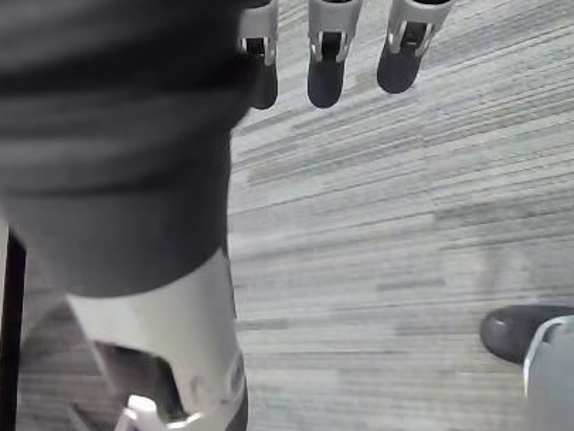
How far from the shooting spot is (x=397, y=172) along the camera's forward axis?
0.623 m

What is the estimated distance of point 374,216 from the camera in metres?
0.631

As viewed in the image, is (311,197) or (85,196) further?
(311,197)

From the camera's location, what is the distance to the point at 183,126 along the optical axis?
0.049 meters

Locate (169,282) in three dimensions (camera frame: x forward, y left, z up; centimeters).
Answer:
(6.2, 1.7, -1.0)

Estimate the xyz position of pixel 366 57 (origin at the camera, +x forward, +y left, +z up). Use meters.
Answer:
(0.684, -0.123, 0.250)

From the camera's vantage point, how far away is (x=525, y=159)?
0.545 metres

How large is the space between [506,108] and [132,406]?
600 mm

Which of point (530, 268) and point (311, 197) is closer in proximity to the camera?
point (530, 268)

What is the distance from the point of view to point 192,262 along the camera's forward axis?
0.062 m

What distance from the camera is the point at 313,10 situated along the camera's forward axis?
0.146m

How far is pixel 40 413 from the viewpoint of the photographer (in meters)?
0.967

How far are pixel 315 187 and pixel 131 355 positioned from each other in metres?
0.631

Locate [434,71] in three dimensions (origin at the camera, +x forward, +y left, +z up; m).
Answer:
(0.622, -0.207, 0.205)

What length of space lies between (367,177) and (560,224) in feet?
0.796

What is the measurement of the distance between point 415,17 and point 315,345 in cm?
57.7

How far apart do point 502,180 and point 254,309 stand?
0.412 meters

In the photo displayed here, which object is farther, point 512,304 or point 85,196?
point 512,304

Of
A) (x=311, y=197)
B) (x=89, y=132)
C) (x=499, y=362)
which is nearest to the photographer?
(x=89, y=132)

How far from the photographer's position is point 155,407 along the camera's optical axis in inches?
3.03

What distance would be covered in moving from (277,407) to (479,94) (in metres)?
0.534

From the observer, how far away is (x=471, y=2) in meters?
0.613

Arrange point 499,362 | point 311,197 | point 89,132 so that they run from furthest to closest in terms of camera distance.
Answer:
point 311,197 > point 499,362 > point 89,132
